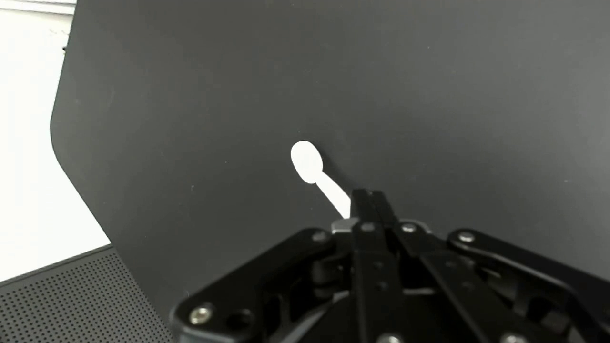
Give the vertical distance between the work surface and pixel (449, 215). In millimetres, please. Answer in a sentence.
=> Relative to the work surface, the height of pixel (449, 215) is 0 millimetres.
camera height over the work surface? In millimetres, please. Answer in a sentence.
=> The lens's height over the work surface is 245 millimetres.
